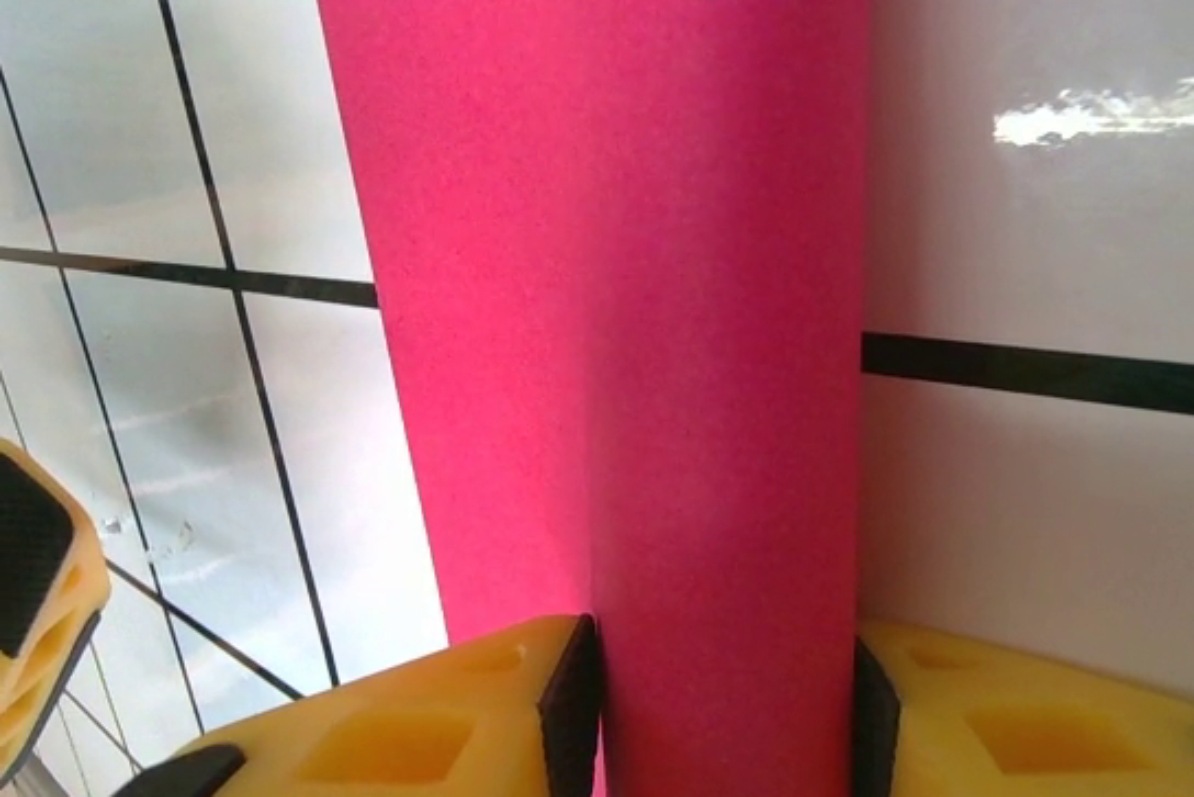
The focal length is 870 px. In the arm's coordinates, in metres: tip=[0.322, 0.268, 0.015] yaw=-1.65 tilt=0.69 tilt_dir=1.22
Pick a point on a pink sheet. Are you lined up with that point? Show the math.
Pink sheet: pixel (598, 27)
Where the gripper would land if lowered vertically: (720, 654)
Error right in the image ~ -0.007 m
Error up in the image ~ 0.064 m
Image right, in the arm's axes = (cos(yaw), sin(yaw)) = (cos(-1.65), sin(-1.65)) = (-0.079, -0.997)
Image up, in the arm's axes = (-sin(yaw), cos(yaw)) = (0.997, -0.079)
Move = error right * image right + error up * image up = -0.007 * (-0.079, -0.997) + 0.064 * (0.997, -0.079) = (0.064, 0.002) m
New position = tip + move = (0.322, 0.268) + (0.064, 0.002) = (0.386, 0.270) m
Length of the move = sqrt(0.064**2 + 0.002**2) = 0.064 m
Lined up (within 0.02 m)? 0.064 >= 0.02, so no
